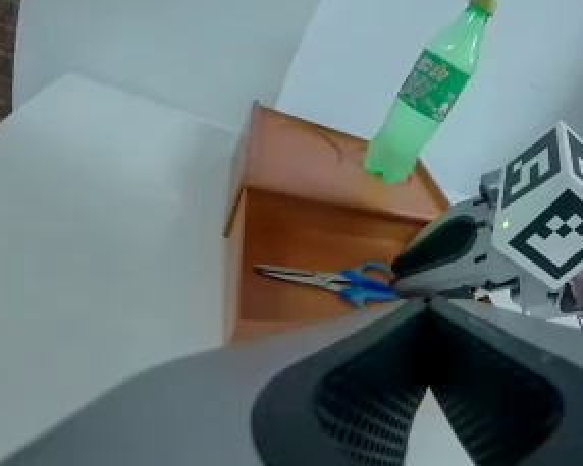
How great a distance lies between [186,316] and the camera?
0.820ft

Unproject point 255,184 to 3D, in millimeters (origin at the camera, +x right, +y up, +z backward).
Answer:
(-31, 41, -275)

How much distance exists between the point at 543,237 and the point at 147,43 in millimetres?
485

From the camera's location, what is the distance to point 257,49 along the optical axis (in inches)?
14.82

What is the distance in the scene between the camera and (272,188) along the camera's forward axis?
27.8cm

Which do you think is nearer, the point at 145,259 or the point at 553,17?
the point at 145,259

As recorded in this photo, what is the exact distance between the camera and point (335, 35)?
512mm

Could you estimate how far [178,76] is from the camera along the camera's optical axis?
1.322 feet

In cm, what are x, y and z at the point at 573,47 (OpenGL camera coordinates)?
(69.2, 45.9, -45.6)

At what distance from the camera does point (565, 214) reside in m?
0.13

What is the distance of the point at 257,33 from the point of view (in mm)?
362

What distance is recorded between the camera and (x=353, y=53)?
0.54 meters

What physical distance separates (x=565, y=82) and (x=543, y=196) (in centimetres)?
79.9

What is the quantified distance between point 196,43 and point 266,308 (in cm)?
33.4

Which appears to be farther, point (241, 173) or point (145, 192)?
point (145, 192)

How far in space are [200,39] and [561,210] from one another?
0.44 metres

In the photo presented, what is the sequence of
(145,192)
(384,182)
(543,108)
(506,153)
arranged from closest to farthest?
(145,192) → (384,182) → (543,108) → (506,153)

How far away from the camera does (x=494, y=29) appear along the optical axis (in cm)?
46.3

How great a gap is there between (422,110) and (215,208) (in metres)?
0.24

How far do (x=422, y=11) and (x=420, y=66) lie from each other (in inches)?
13.41

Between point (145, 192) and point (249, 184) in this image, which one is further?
point (145, 192)

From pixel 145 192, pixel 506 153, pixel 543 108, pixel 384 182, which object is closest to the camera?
pixel 145 192

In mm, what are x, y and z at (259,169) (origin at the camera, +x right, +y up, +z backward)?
(-30, 55, -286)
